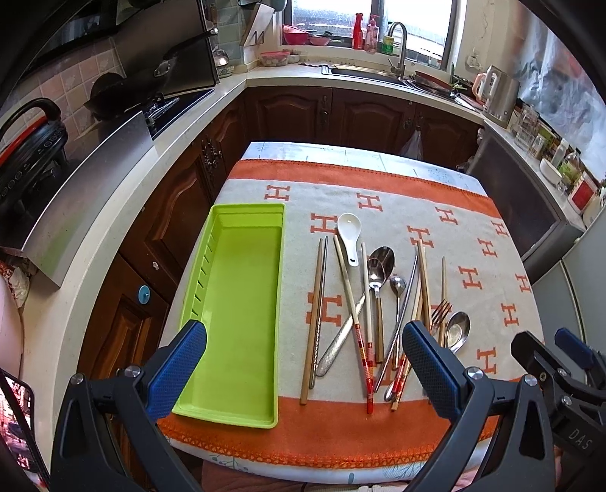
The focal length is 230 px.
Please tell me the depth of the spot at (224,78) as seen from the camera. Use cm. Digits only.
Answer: 76.0
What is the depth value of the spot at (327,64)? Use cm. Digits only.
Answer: 96.2
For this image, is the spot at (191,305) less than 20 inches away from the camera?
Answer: yep
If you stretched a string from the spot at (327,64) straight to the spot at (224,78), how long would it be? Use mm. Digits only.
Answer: 597
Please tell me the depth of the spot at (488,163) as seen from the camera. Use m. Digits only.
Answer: 0.735
